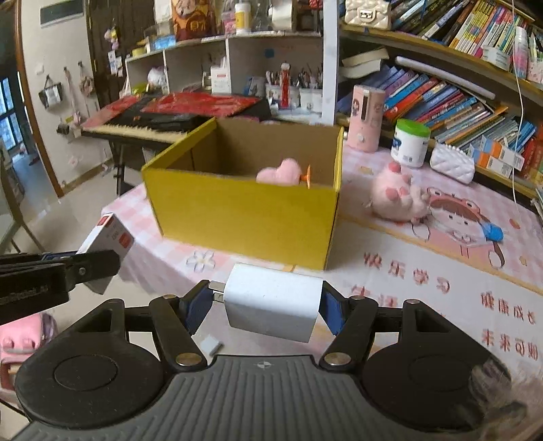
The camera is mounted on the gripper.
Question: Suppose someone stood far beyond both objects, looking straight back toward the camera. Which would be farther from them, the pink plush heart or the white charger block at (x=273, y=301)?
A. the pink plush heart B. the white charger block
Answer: B. the white charger block

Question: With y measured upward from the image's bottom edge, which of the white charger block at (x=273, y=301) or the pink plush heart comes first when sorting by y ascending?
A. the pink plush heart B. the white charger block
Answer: B. the white charger block

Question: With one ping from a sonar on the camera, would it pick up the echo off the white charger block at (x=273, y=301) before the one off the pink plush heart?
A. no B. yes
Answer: B. yes

